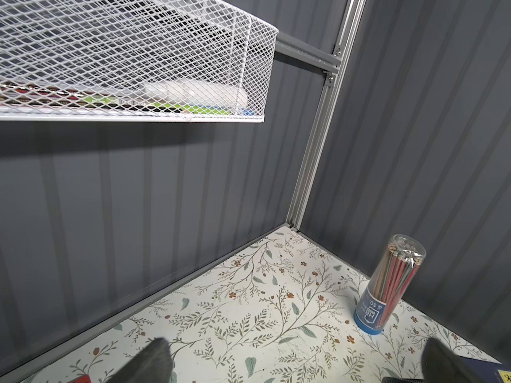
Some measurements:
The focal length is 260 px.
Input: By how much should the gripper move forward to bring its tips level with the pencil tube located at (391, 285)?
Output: 311 millimeters
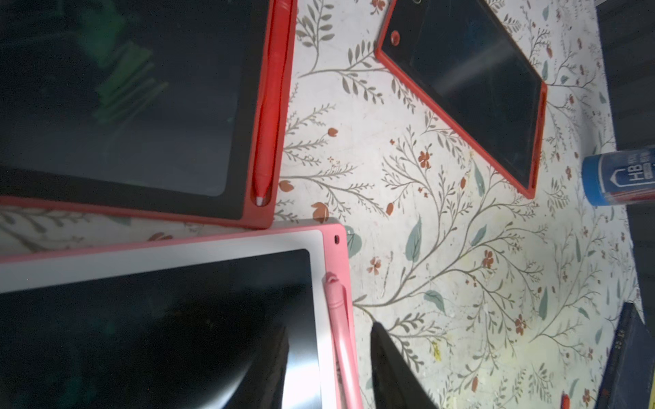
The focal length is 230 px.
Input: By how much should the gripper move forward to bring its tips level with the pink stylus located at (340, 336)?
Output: 20 millimeters
